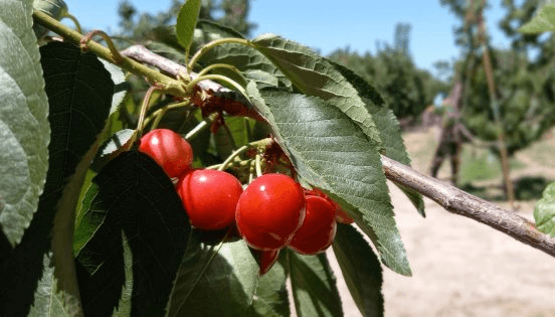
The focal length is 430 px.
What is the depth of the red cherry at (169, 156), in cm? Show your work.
Endpoints: (148, 132), (189, 169)
Real size ≈ 2.1 cm
Size in the image = sqrt((189 - 148)^2 + (169 - 132)^2) = 55 px
Depth = focal length * real size / size in the image = 430 * 2.1 / 55 = 16.4 cm
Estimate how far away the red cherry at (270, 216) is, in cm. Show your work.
Endpoints: (270, 173), (270, 250)
Real size ≈ 2.7 cm
Size in the image = 250 - 173 = 77 px
Depth = focal length * real size / size in the image = 430 * 2.7 / 77 = 15.1 cm
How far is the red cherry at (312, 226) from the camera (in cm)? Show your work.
Endpoints: (325, 198), (305, 255)
Real size ≈ 2.3 cm
Size in the image = sqrt((325 - 305)^2 + (255 - 198)^2) = 60 px
Depth = focal length * real size / size in the image = 430 * 2.3 / 60 = 16.5 cm
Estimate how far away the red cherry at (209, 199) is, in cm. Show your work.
Endpoints: (177, 190), (243, 190)
Real size ≈ 2.4 cm
Size in the image = 243 - 177 = 66 px
Depth = focal length * real size / size in the image = 430 * 2.4 / 66 = 15.6 cm
